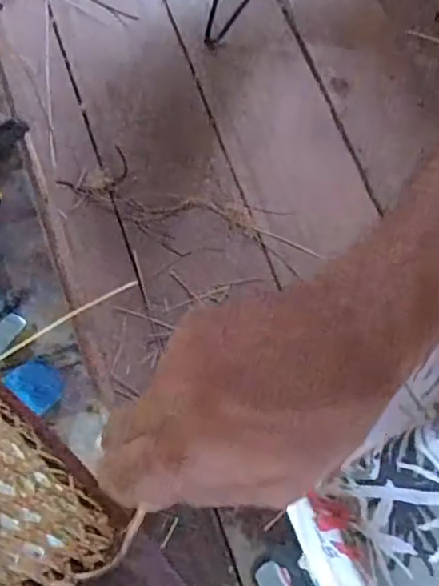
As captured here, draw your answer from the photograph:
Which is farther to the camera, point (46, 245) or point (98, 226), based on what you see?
point (98, 226)

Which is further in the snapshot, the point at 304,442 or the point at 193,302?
the point at 193,302

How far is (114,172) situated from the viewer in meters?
1.469

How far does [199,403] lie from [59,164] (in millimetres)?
1319

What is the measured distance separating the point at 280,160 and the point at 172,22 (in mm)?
478

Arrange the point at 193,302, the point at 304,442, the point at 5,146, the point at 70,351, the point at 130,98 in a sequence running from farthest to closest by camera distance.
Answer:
the point at 130,98, the point at 193,302, the point at 5,146, the point at 70,351, the point at 304,442

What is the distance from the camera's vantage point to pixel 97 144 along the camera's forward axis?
149.2 cm

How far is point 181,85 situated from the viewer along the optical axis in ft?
5.127

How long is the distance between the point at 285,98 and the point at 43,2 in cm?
69.2

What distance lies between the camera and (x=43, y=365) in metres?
0.609

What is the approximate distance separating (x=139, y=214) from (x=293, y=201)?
36.4cm

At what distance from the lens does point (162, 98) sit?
154.0 cm

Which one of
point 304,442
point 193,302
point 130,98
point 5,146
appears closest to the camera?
point 304,442

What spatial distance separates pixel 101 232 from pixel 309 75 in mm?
648

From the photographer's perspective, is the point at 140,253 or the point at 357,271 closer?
the point at 357,271

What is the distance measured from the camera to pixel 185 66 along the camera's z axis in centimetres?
158.1

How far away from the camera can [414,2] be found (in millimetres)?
1610

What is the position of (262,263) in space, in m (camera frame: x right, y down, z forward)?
(0.096, -0.064, 1.408)

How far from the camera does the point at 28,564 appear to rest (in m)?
0.240

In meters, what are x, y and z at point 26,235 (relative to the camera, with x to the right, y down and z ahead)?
(-0.212, -0.062, 0.659)

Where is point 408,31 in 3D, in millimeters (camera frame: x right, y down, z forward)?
(468, -650, 1605)

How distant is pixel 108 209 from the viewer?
144.9 centimetres

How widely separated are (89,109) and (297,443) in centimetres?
144.6
